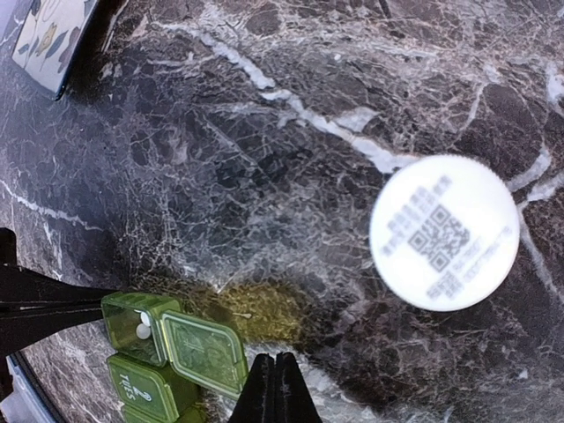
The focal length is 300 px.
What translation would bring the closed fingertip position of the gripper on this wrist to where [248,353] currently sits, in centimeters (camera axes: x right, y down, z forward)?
(-1.1, 0.6, 2.1)

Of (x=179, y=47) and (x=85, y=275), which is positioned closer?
(x=179, y=47)

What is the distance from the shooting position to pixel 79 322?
4.66 inches

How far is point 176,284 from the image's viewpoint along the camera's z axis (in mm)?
130

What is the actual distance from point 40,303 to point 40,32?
0.270 m

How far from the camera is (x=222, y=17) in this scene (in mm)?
118

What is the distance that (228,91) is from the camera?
0.116 m

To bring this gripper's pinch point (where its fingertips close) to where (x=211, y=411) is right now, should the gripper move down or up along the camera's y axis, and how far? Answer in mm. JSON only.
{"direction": "down", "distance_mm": 46}

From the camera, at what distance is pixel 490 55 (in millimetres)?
74

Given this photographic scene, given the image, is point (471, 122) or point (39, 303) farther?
point (39, 303)

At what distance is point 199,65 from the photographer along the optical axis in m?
0.123

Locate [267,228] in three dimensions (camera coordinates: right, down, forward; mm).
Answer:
(-2, 6, 110)

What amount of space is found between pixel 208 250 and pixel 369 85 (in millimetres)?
88

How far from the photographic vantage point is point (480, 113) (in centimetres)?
7.8

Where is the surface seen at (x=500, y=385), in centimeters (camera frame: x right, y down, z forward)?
(8.0, 6.1, 7.3)

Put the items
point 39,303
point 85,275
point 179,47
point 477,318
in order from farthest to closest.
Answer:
point 85,275
point 179,47
point 39,303
point 477,318

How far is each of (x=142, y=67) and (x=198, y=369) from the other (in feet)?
0.488

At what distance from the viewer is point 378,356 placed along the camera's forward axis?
0.305 feet

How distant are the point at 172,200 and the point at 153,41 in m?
0.089

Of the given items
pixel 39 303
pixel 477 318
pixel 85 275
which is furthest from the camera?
pixel 85 275

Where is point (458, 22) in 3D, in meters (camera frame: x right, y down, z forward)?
(0.065, -0.066, 0.078)

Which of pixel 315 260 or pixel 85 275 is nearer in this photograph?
pixel 315 260

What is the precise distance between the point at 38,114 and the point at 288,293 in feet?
0.872

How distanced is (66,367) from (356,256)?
0.257 meters

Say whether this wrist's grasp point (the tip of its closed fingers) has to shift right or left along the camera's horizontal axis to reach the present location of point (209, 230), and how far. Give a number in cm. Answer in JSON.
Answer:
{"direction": "left", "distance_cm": 2.7}

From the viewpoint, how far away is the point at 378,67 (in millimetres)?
91

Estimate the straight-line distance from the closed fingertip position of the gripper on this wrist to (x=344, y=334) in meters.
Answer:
0.026
